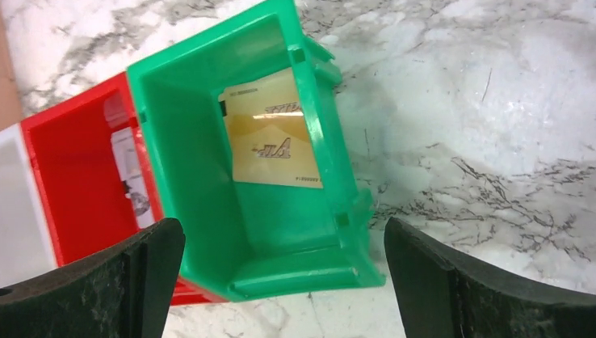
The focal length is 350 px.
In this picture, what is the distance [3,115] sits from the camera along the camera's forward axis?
0.372 metres

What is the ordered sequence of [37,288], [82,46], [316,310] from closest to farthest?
[37,288] → [316,310] → [82,46]

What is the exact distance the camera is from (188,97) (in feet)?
0.847

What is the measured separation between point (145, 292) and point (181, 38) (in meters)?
0.252

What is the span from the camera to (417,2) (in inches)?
9.23

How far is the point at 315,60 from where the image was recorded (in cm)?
19.3

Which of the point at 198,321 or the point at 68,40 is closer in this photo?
the point at 198,321

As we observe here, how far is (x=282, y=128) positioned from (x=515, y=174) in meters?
0.161

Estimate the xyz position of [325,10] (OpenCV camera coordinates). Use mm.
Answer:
(20, -115, 257)

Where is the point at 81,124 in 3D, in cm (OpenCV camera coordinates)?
(-17.5, -3.6, 28.1)

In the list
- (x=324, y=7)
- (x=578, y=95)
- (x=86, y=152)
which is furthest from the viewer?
(x=86, y=152)

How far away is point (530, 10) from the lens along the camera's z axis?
21.3cm

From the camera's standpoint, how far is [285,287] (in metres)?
0.239

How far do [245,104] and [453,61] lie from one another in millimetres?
152

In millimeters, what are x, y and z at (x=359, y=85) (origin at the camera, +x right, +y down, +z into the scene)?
(44, -60, 253)

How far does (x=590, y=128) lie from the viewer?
206mm

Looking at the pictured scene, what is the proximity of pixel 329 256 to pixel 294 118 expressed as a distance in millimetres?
105

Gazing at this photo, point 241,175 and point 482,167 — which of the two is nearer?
point 482,167

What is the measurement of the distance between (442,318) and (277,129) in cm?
20.1

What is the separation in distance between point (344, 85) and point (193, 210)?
0.139m

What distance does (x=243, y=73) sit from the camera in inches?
10.34

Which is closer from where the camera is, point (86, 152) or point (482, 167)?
point (482, 167)

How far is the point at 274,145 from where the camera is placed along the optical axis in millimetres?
274
